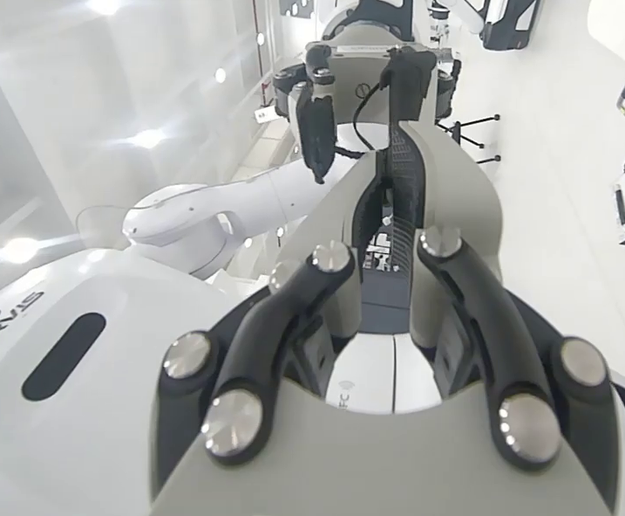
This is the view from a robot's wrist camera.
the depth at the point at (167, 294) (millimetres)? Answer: It's roughly 432 mm from the lens.
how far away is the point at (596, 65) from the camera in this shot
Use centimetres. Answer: Looks like 158.4 cm.
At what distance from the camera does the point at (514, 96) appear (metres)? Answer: 2.751 m from the camera.
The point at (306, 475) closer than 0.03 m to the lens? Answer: No
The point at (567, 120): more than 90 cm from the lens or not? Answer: Yes
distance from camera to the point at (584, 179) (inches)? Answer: It's 68.2 in away.
